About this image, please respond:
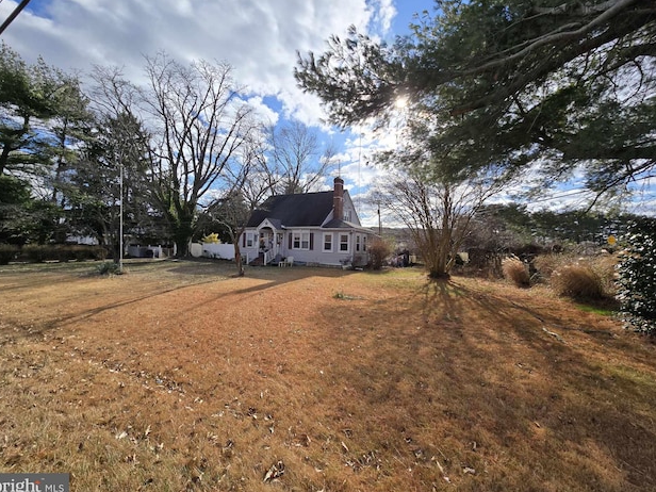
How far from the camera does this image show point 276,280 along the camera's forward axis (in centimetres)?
1252

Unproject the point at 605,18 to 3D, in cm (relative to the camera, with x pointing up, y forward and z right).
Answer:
(272, 322, 332)

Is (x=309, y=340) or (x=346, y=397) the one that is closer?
(x=346, y=397)

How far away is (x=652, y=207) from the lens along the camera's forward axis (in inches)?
192

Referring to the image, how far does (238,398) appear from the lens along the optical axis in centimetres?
318

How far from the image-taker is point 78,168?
15.9 meters

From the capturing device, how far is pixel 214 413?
9.46 feet

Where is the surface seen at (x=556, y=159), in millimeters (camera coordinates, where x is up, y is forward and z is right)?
(1734, 5377, 4553)

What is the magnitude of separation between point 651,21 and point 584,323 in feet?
19.1

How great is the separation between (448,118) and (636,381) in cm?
500

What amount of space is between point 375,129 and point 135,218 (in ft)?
75.2

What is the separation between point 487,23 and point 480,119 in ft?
4.36

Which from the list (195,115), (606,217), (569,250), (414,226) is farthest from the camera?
(195,115)

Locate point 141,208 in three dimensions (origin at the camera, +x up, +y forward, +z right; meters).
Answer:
(3.26, 23.03, -16.04)

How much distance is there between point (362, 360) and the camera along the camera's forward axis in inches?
169

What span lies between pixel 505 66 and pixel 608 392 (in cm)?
483

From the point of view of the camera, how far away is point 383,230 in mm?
25029

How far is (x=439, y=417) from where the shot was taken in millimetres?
2898

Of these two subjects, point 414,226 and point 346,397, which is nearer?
point 346,397

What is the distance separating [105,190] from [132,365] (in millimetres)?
15453

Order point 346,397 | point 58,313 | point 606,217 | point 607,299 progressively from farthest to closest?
point 607,299 > point 58,313 > point 606,217 > point 346,397

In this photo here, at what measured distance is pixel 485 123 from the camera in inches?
186

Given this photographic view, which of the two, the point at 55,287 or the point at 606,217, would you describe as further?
the point at 55,287
